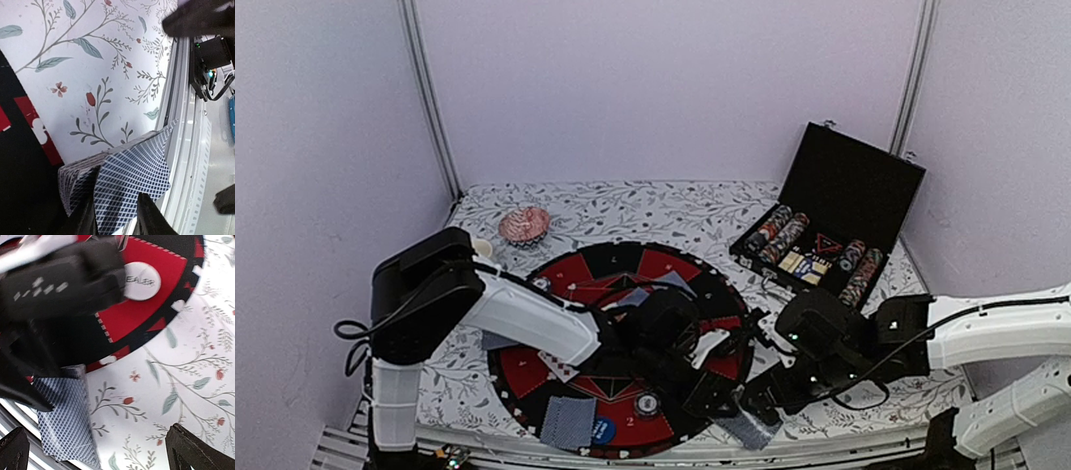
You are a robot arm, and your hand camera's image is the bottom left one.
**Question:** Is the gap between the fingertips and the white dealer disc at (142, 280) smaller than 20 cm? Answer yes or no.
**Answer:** Yes

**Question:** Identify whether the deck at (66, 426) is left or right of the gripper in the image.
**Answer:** left

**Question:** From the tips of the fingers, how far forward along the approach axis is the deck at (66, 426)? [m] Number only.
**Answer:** 0.04

